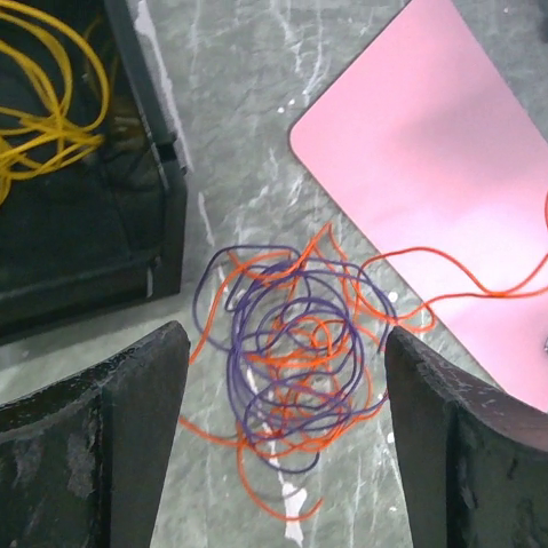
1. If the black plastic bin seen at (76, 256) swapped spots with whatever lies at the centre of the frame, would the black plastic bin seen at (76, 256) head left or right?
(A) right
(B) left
A
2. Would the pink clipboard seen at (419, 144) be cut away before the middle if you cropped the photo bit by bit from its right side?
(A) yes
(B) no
A
